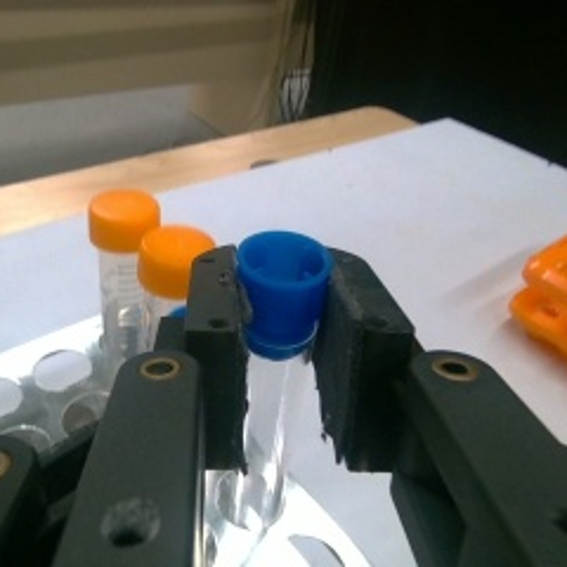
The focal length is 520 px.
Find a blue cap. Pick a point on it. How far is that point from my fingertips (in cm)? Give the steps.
Where the fingertips would meet: at (267, 292), depth ≈ 11.2 cm
Blue cap: at (282, 261), depth ≈ 11.3 cm
Forward = object depth - fingertip depth = 11.3 - 11.2 = 0.1 cm
Right of the fingertips ≈ 0.3 cm
Down from the fingertips ≈ -0.7 cm
Total distance = √(forward² + right² + down²) = √(0.1² + 0.3² + (-0.7)²) = 0.8 cm
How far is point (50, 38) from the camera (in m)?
1.383
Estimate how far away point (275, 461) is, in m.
0.121
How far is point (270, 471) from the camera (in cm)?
12.2
